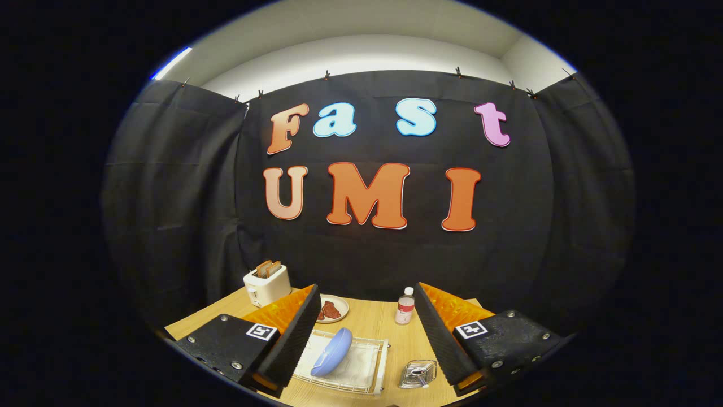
the small bottle near column 404, row 306 observed depth: 20 in
excess range of point column 379, row 220 relative to the white toaster near column 267, row 285: 8 in
point-to-point distance the small bottle near column 404, row 306–the white toaster near column 267, row 285: 19 in
measured depth of the wooden table near column 367, row 322: 22 in
point column 212, row 233 range from camera: 30 in
point column 386, row 167 camera distance: 29 in
